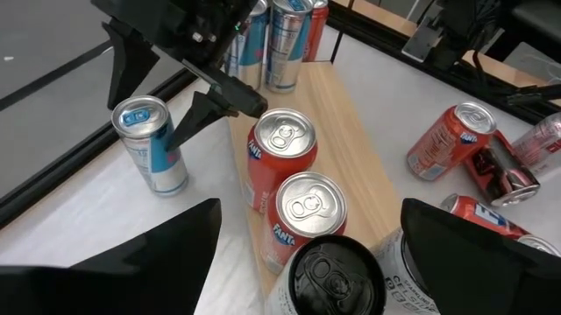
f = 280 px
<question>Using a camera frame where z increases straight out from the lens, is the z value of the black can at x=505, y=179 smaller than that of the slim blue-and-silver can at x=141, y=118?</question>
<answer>no</answer>
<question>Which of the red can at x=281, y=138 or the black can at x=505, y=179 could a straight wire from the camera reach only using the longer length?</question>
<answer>the black can</answer>
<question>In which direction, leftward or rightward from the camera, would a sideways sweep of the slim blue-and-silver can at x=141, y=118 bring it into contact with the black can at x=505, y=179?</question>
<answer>rightward</answer>
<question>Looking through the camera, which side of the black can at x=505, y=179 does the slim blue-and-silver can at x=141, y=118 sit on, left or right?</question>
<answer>left</answer>
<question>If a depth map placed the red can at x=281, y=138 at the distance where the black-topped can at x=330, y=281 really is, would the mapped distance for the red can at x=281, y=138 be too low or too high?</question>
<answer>too low</answer>
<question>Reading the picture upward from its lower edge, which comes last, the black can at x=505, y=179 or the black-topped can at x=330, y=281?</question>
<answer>the black can</answer>
